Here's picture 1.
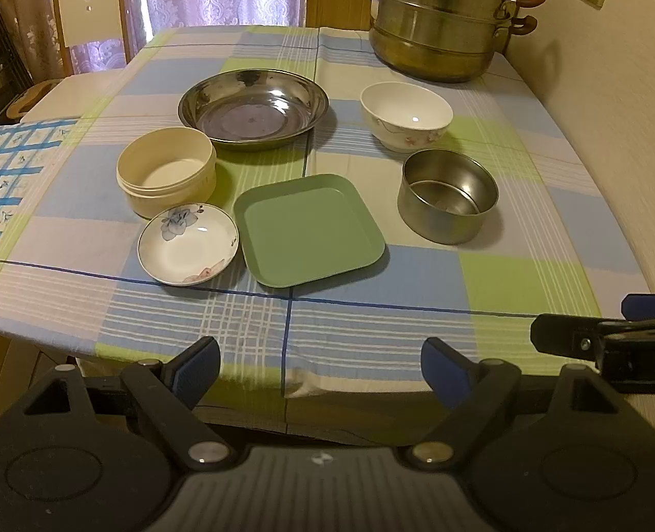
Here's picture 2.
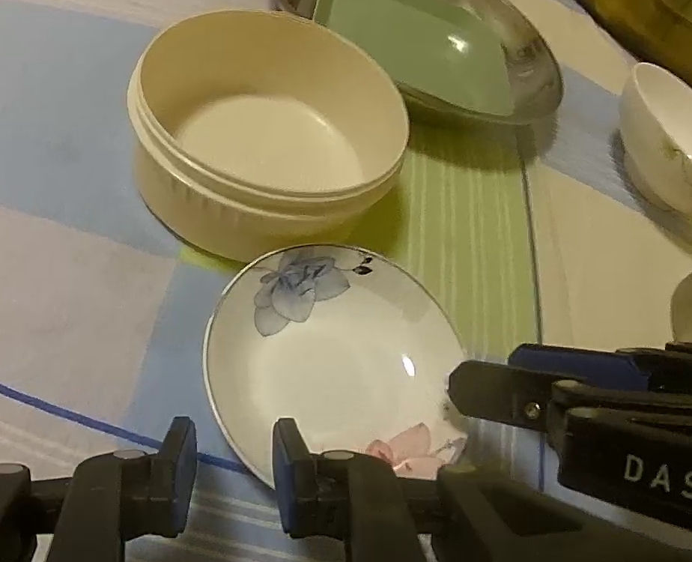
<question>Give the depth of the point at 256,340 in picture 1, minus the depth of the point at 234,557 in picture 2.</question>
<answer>15.5 cm</answer>
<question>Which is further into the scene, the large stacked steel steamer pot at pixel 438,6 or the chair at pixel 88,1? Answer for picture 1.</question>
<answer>the chair</answer>
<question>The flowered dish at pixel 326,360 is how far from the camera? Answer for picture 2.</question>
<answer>around 21.7 cm</answer>
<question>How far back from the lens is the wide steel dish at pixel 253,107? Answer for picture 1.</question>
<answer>around 54.3 cm</answer>
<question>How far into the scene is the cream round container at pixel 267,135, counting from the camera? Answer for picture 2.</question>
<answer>around 26.9 cm</answer>
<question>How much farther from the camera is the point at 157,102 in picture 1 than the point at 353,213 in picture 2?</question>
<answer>32.8 cm</answer>
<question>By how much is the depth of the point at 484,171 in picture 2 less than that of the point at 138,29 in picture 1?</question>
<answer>111.4 cm</answer>
